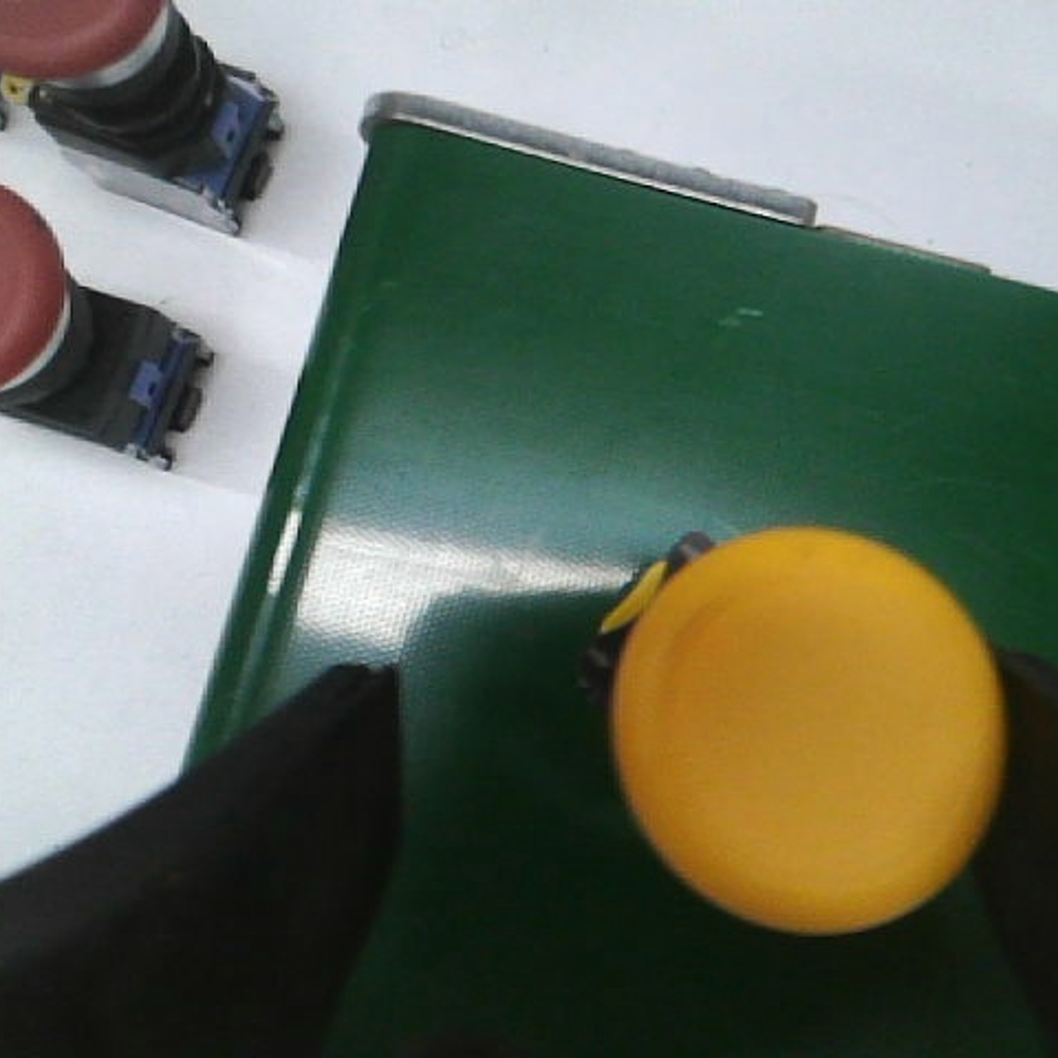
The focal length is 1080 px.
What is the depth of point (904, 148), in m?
0.270
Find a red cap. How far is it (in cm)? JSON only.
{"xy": [16, 254], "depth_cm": 17.0}
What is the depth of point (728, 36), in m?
0.270
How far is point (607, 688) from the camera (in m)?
0.169
